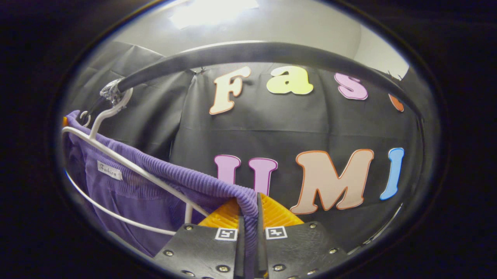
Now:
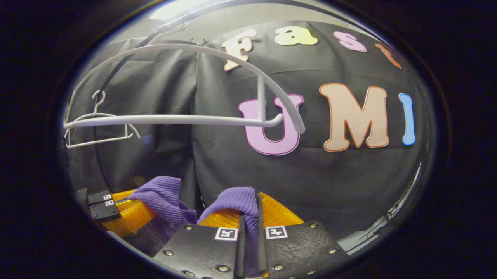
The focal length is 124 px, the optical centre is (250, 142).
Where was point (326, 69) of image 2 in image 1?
[311, 131]
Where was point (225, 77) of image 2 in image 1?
[208, 122]
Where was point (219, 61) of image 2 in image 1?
[208, 99]
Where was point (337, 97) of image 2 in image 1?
[313, 167]
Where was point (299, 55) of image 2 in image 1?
[286, 110]
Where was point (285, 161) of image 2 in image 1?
hidden
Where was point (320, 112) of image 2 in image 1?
[292, 179]
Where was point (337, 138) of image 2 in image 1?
[305, 204]
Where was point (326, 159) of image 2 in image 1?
hidden
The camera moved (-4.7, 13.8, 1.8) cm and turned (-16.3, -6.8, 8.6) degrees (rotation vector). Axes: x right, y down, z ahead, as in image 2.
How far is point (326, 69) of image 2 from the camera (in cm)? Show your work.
Same point in image 1: (311, 131)
Lens distortion: too large to triangulate
Depth ≈ 35.9 cm
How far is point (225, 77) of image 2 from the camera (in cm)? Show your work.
Same point in image 1: (208, 122)
Lens distortion: too large to triangulate
Depth ≈ 60.8 cm
